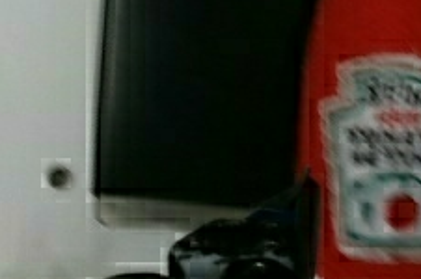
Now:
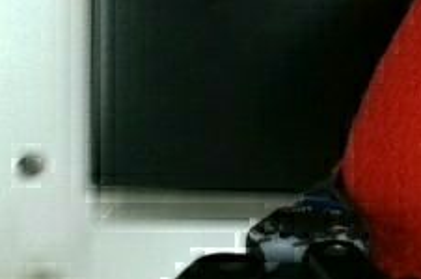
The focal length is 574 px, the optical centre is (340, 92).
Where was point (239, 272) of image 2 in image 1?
on the gripper
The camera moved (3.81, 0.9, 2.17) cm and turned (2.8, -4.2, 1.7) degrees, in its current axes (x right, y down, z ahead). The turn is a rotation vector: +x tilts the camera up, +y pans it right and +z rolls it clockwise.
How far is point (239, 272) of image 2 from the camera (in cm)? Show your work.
In image 1: it moves with the camera, so can't triangulate
Estimated depth ~ 9.9 cm
